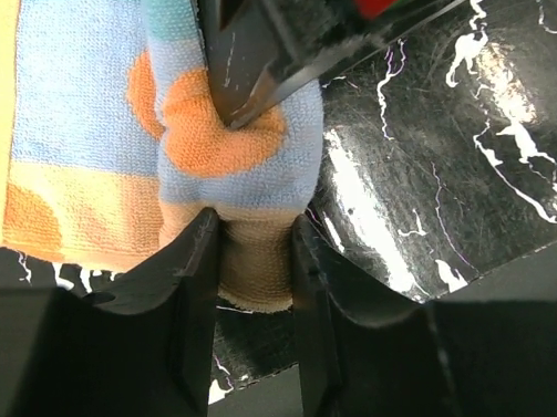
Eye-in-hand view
Input: Tell me the sideways offset of the cloth at pixel x=103, y=145 relative to the end effector. Answer in m.
Output: It's 0.053 m left.
Input: Distance of the cloth at pixel x=103, y=145 from the lens? Answer in m.
Output: Close to 0.150 m.
